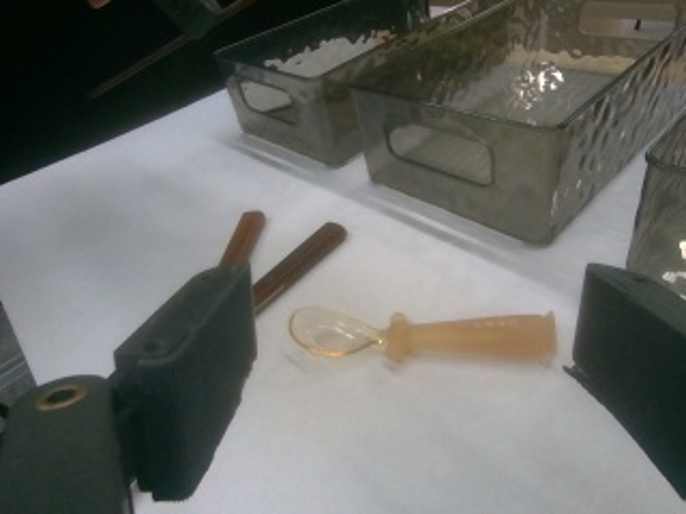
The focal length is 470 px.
Give the 3D distance separating the spoon at (423, 335) and the spot at pixel (138, 320).
Answer:
about 18.0cm
Give the 3D distance separating the spot at pixel (106, 200) and the spot at pixel (453, 283).
Answer:
about 32.5cm
Give the 3D distance separating the spot at pixel (629, 380) and the spot at pixel (230, 369).
Answer:
about 7.1cm
Give the 3D distance separating the spot at pixel (202, 431) and the spot at pixel (9, 365).
Answer:
about 144.1cm
What depth does the camera see the spot at pixel (202, 431) at?
Answer:
about 7.2cm
